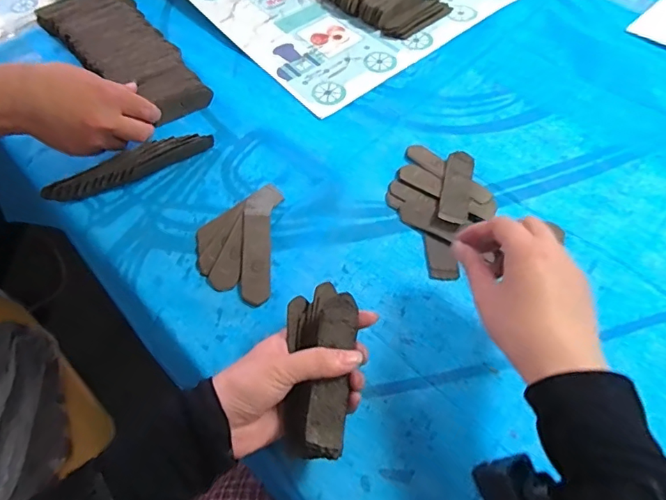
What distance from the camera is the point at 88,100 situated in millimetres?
423

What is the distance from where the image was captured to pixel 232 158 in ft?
1.69

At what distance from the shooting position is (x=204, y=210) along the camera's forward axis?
0.48 meters

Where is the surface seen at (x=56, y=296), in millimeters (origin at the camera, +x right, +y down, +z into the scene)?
(-679, 114, 1129)

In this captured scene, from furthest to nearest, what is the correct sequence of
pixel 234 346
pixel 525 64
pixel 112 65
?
pixel 525 64, pixel 112 65, pixel 234 346

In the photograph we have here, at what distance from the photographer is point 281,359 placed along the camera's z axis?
1.109 feet

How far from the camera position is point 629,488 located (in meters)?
0.27

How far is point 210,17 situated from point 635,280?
1.828 ft

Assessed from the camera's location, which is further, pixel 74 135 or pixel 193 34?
pixel 193 34

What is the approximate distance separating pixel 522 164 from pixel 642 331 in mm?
182

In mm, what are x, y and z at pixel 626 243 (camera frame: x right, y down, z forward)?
(256, -9, 480)

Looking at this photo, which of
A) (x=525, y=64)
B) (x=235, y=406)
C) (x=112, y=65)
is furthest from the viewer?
(x=525, y=64)

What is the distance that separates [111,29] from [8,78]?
21.0 cm

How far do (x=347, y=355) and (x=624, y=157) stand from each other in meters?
0.37

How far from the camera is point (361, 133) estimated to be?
20.97 inches

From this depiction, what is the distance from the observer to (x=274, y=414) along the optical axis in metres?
0.36

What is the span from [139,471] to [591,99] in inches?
22.60

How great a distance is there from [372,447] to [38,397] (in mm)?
527

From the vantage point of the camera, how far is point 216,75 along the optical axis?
1.871ft

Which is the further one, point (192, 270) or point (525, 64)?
point (525, 64)

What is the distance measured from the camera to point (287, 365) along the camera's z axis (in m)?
0.34

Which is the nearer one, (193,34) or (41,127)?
(41,127)

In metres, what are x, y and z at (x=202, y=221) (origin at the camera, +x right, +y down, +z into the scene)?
(-0.131, -0.029, 0.473)
